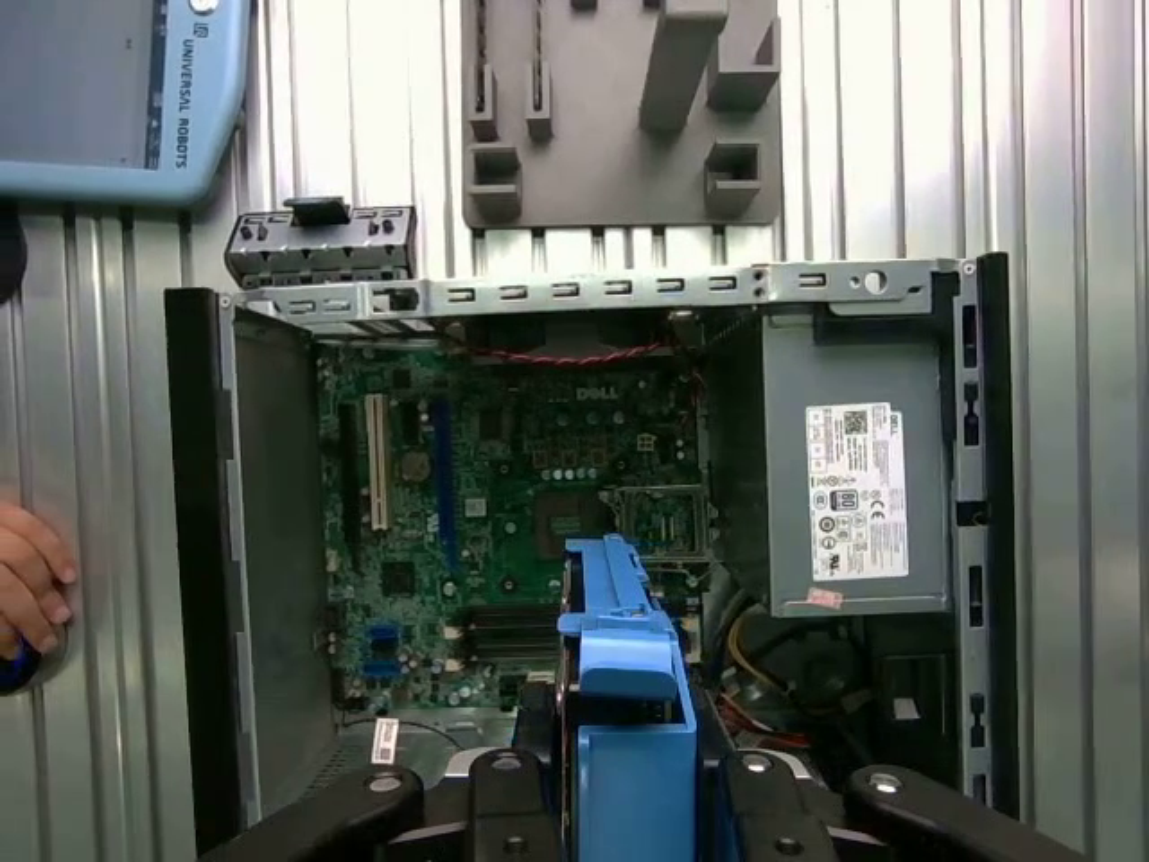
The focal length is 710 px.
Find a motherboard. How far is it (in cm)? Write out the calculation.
Position in the image: (469, 462)
Edges: (326, 528), (710, 518)
Size in the image = sqrt((710 - 326)^2 + (528 - 518)^2) = 384 px
Physical size: about 24.6 cm
Depth = focal length * physical size / size in the image = 710 * 24.6 / 384 = 45.5 cm
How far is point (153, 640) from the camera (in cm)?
48.5
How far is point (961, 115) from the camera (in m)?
0.467
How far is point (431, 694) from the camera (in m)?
0.461
